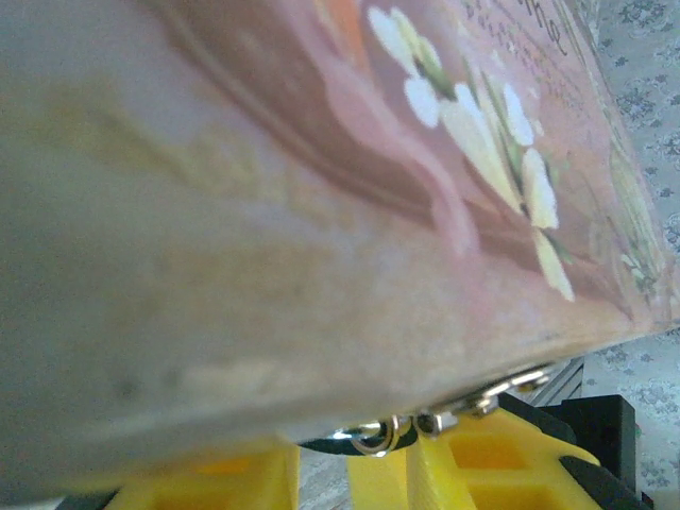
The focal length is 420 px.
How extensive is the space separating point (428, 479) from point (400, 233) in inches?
1.60

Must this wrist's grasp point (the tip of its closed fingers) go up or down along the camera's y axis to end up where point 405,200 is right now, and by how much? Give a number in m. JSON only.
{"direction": "up", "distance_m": 0.042}

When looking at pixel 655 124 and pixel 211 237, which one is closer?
pixel 211 237

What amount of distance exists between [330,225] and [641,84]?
0.673m

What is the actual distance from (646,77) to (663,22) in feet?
0.205

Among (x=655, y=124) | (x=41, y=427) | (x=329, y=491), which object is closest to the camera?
(x=41, y=427)

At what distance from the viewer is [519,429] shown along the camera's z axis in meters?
0.070

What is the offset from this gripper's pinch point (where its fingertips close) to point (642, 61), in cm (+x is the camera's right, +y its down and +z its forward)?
(38.7, -29.0, 44.6)

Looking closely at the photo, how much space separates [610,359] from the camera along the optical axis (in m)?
0.615

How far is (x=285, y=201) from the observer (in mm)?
42

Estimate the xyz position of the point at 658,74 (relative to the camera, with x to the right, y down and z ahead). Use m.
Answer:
(0.402, -0.232, 0.530)

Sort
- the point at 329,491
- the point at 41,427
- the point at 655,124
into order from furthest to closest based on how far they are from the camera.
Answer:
the point at 655,124
the point at 329,491
the point at 41,427

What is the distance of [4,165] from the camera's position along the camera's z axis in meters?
0.032

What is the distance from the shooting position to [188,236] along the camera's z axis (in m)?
0.037

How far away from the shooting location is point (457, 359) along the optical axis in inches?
1.96

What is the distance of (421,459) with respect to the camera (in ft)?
0.226

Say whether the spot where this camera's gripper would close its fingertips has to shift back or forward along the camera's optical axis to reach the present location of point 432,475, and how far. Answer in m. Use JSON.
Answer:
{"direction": "back", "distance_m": 0.032}

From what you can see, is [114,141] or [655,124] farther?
[655,124]

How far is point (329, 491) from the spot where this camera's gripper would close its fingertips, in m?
0.188

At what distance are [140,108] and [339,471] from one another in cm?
25.9

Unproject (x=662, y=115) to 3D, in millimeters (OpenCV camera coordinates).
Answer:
(411, -182, 534)

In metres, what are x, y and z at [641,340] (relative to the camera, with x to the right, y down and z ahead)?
(0.419, 0.120, 0.584)

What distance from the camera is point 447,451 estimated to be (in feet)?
0.212

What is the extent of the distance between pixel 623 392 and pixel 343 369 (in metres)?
0.727

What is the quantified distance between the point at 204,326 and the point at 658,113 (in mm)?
680

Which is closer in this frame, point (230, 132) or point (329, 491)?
point (230, 132)

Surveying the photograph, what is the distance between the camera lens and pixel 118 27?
0.038 metres
